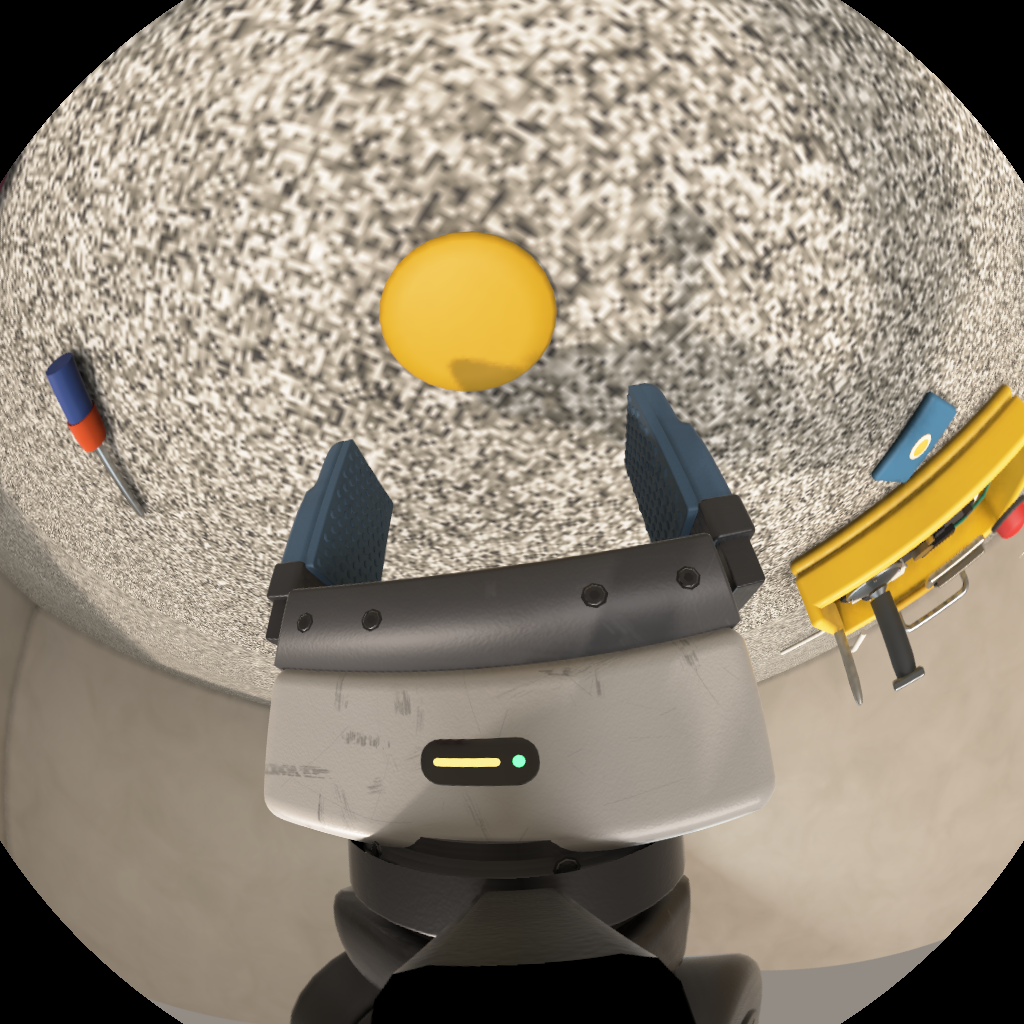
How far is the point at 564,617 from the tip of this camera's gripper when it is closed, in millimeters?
81

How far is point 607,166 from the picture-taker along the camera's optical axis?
108mm

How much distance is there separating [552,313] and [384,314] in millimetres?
83

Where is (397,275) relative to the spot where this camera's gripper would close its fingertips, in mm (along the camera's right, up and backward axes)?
(-47, 87, -10)

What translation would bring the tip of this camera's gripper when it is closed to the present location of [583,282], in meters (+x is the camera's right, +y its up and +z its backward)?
(0.042, 0.092, -0.027)

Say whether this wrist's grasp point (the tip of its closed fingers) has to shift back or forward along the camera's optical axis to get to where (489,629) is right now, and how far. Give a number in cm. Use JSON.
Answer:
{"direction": "back", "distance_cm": 6.7}

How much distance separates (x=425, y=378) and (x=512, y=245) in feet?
0.28

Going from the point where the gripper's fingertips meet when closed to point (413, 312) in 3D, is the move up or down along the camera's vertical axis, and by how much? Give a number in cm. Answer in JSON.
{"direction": "up", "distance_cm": 7.2}

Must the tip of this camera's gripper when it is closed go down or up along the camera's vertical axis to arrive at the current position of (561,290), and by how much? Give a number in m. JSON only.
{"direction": "up", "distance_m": 0.089}

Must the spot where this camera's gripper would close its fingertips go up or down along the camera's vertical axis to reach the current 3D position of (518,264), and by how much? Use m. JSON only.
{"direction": "up", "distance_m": 0.089}

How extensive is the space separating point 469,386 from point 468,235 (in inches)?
3.23

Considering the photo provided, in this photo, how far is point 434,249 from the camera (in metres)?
0.13

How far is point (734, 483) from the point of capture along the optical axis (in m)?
0.28

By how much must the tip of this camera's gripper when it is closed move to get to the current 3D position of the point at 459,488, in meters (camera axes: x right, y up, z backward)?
(-0.033, -0.005, -0.143)

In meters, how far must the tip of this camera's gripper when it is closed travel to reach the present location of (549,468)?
0.14

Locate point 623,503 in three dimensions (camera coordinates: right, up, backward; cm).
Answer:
(9.3, 0.7, -29.8)

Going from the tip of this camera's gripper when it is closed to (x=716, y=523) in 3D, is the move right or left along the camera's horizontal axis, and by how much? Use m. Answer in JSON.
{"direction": "right", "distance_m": 0.051}

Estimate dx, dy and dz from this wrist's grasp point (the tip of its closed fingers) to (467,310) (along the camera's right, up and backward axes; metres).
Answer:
(-0.015, 0.072, -0.024)

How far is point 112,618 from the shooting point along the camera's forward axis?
0.61 meters

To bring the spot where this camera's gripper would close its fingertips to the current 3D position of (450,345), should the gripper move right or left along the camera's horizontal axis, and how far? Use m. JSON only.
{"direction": "left", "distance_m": 0.024}
